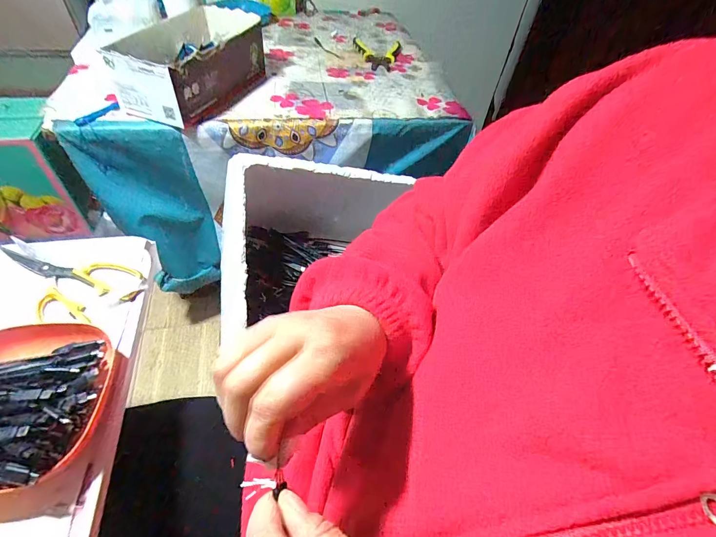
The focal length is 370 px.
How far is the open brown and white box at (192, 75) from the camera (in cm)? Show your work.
Edge pixels: (117, 99), (263, 37)
Real size parallel to the image plane ≈ 27.3 cm
Size in the image = √((263 − 117)² + (99 − 37)²) = 159 px
Depth = focal length × real size / size in the image = 370 × 27.3 / 159 = 63.5 cm
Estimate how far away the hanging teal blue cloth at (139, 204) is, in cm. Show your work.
Edge pixels: (105, 121), (216, 281)
Real size parallel to the image plane ≈ 38.0 cm
Size in the image = √((216 − 105)² + (281 − 121)²) = 195 px
Depth = focal length × real size / size in the image = 370 × 38.0 / 195 = 72.1 cm
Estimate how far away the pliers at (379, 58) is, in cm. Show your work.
Edge pixels: (353, 44), (401, 48)
Real size parallel to the image plane ≈ 10.9 cm
Size in the image = √((401 − 353)² + (48 − 44)²) = 48 px
Depth = focal length × real size / size in the image = 370 × 10.9 / 48 = 84.0 cm
